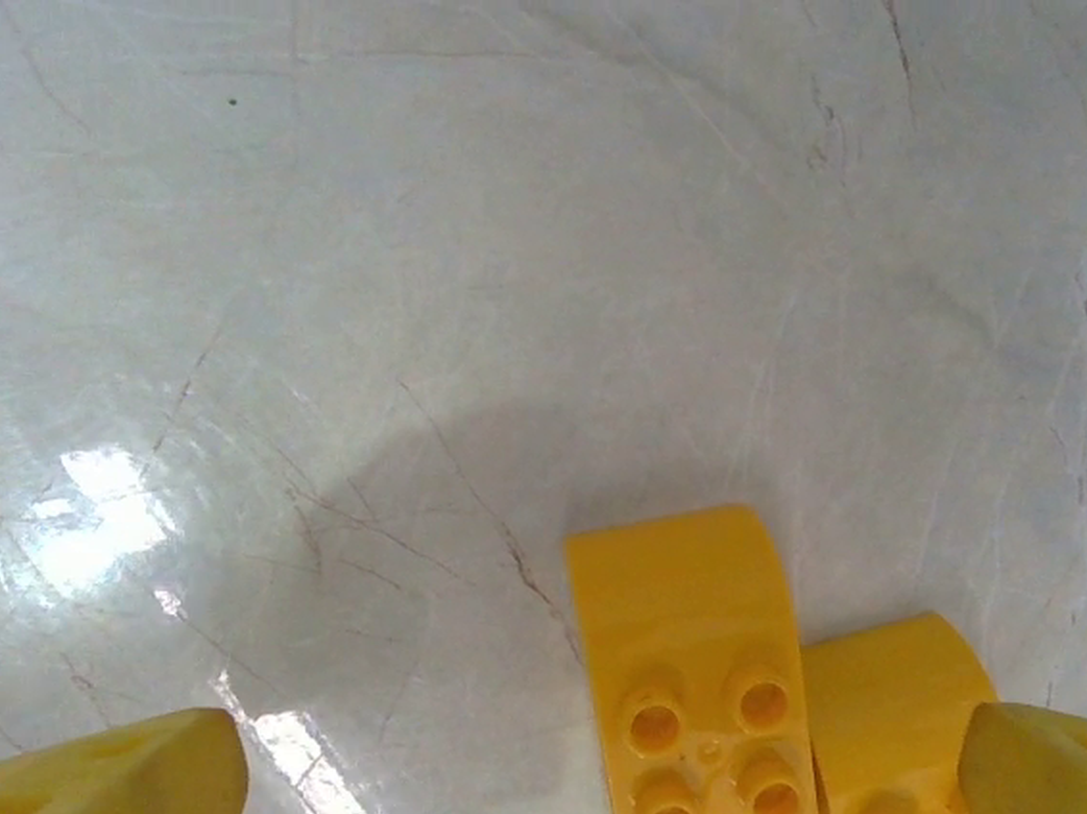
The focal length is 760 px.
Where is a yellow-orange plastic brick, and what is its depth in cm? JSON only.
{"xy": [688, 622], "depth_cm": 10.8}
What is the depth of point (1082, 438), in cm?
13.3
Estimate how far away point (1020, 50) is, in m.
0.121
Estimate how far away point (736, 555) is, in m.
0.112
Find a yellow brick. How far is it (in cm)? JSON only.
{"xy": [893, 692], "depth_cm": 12.1}
